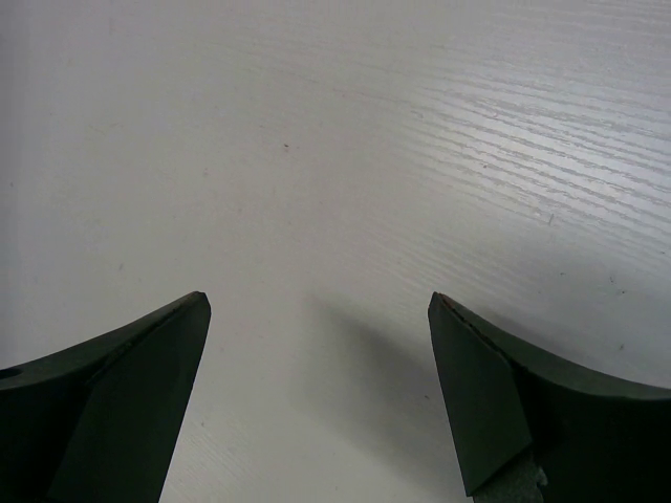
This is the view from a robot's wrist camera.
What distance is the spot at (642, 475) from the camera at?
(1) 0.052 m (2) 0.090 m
1
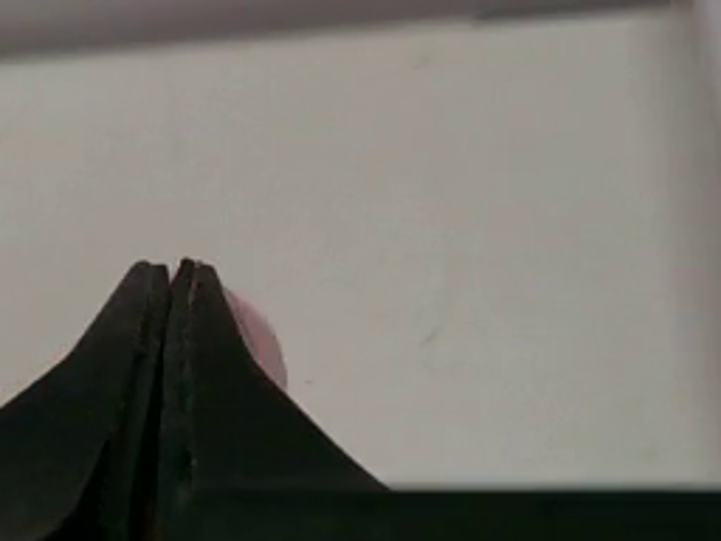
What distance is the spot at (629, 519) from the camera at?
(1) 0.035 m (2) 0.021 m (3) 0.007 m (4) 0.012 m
1
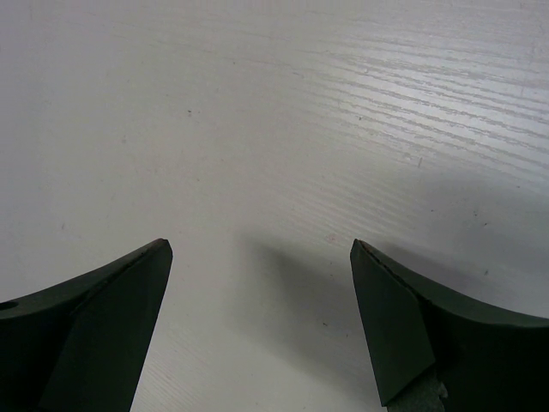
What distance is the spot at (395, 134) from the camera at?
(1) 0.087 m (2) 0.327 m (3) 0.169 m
3
